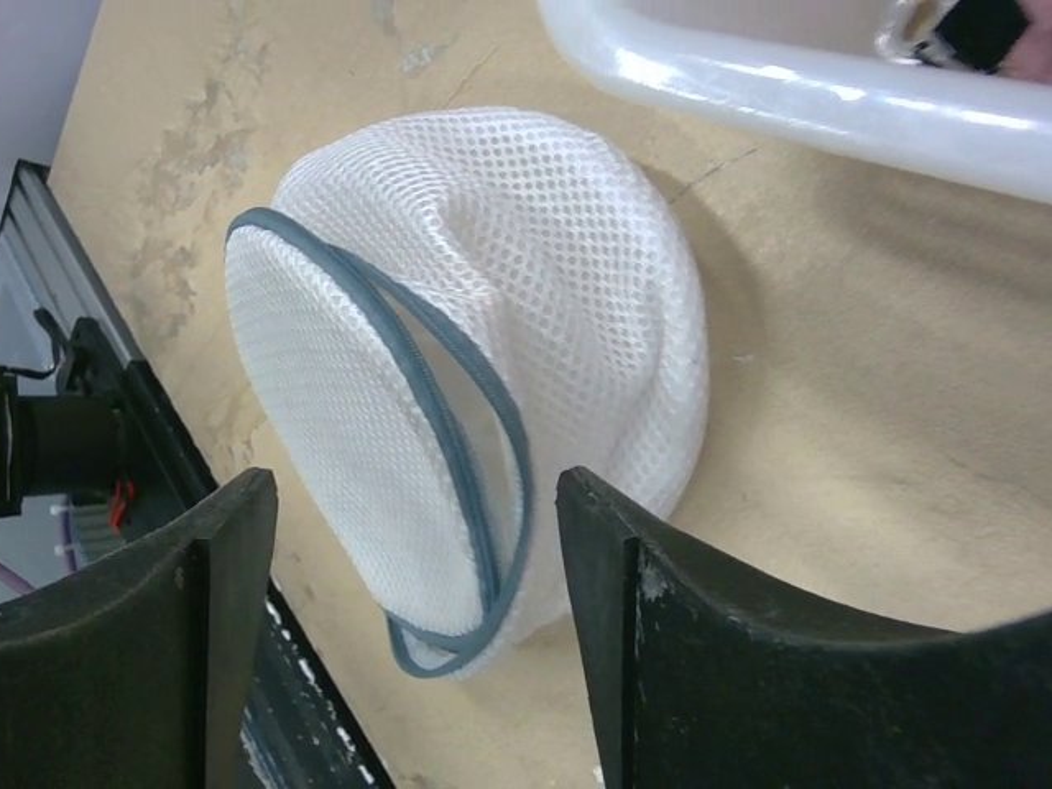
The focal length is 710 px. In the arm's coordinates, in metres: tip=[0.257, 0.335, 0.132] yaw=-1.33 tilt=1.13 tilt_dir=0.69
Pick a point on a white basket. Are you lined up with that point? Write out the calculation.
White basket: pixel (765, 64)
Going straight down, the gripper lands at: (514, 474)
Gap right in the image ≈ 0.068 m
Gap up in the image ≈ 0.069 m
Image right, in the arm's axes = (cos(yaw), sin(yaw)) = (cos(-1.33), sin(-1.33)) = (0.238, -0.971)
Image up, in the arm's axes = (-sin(yaw), cos(yaw)) = (0.971, 0.238)
Move = gap right × image right + gap up × image up = 0.068 × (0.238, -0.971) + 0.069 × (0.971, 0.238) = (0.083, -0.050) m
New position = tip + move = (0.257, 0.335) + (0.083, -0.050) = (0.340, 0.285) m
Distance to move = √(0.083² + (-0.050)²) = 0.097 m
Lined up (within 0.02 m)? 0.097 ≥ 0.02, so no
